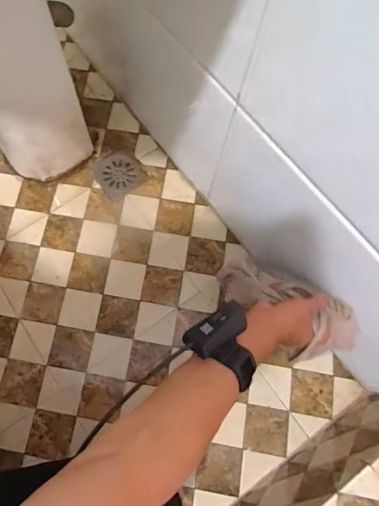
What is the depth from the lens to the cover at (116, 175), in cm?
78.3
